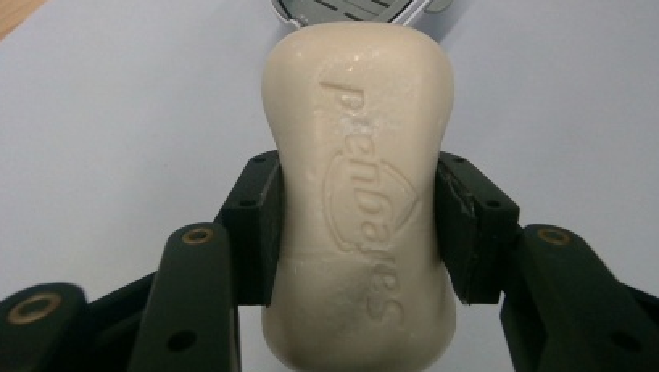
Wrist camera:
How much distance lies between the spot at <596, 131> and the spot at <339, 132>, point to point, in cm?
I get 22 cm.

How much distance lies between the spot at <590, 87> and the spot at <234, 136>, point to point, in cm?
I get 24 cm.

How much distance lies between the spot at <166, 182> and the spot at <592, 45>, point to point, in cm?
I get 30 cm.

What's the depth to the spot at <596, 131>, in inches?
Estimated at 9 in.

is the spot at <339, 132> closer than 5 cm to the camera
no

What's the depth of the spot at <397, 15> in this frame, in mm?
About 218 mm from the camera.

